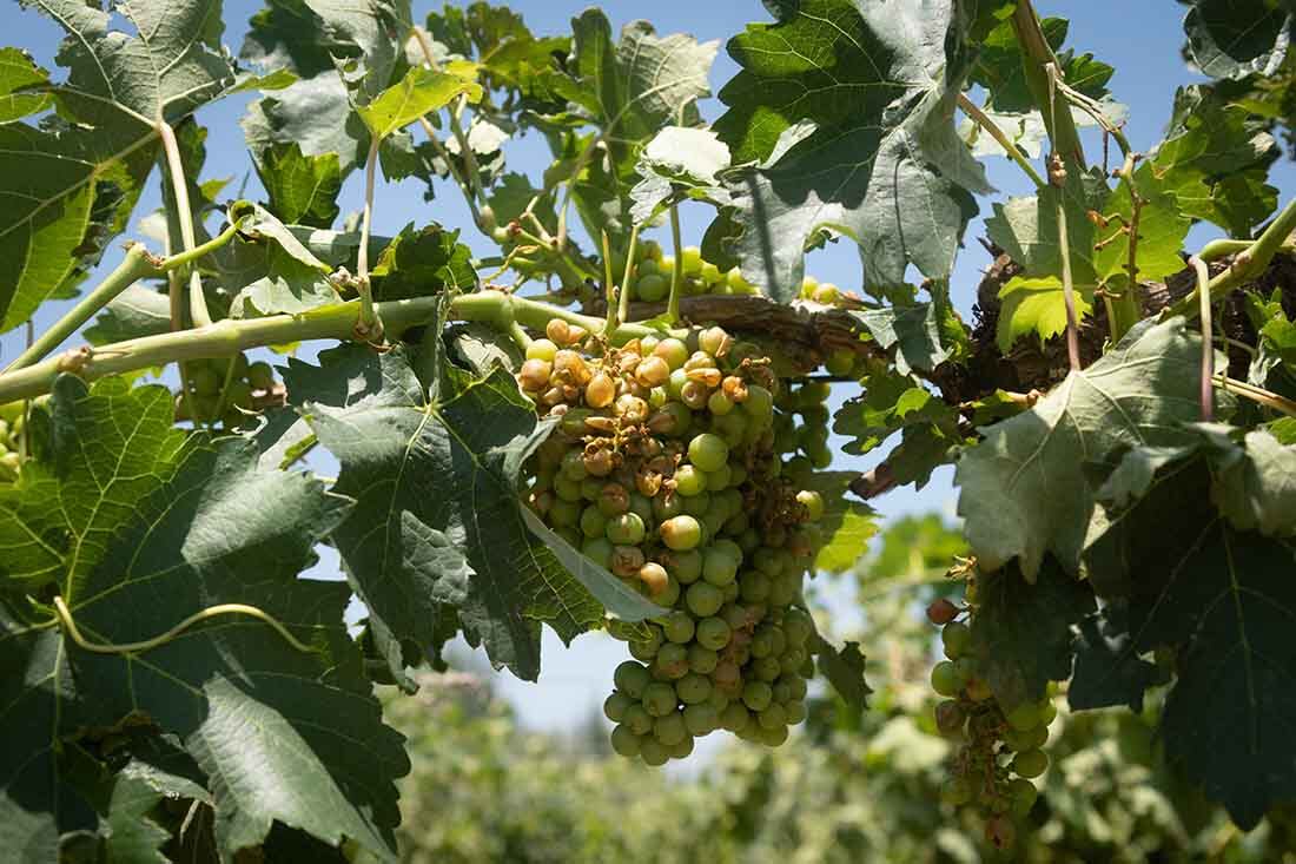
Say the depth of the vine leaf near 440,505. I need it in centimeters. Answer in JSON.

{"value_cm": 85.9}

The leaf stem near 171,632 is how far from the camera? I need it in centimeters. Answer in JSON.

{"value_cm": 80.9}

Need to know if pixel 152,720 is further from the camera than the yellowing leaf near 418,96. Answer in JSON.

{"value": false}

For the log: distance between the leaf stem near 171,632 and the bunch of green grapes near 682,528? I need it in centimeters. Answer in JSON.

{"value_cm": 22.6}

Can you tell how far pixel 46,209 is from the camera? I need it in centimeters. Answer in JSON.

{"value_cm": 96.5}

What is the depth value of the bunch of green grapes near 682,528? I need it in centimeters. Answer in JSON.

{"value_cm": 86.4}

Pixel 141,310 — depth? I need it in centimeters. Answer in JSON.

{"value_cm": 106.0}

Camera distance of pixel 74,104? I need it in centimeters. Answer in JSON.

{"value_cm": 96.5}

